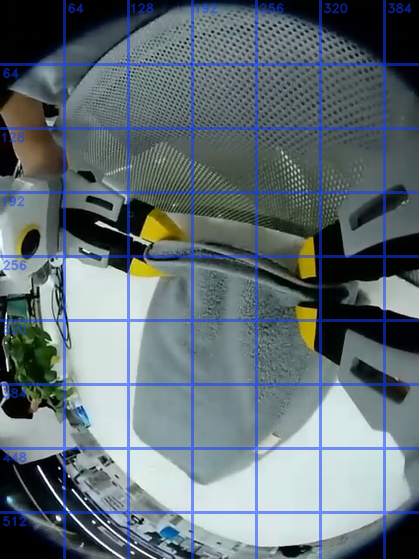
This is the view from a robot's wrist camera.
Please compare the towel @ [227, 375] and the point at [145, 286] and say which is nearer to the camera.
The towel @ [227, 375].
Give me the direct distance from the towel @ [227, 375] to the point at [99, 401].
Around 496 mm.
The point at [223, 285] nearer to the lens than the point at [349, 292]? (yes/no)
No.
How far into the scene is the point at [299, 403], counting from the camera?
Around 117 mm.
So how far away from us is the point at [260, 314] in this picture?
Around 126 mm.
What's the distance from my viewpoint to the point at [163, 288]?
Around 192 mm.
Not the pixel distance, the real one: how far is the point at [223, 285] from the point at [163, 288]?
Around 77 mm.
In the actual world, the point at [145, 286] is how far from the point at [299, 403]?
Around 208 mm.
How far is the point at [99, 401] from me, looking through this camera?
Around 392 mm.
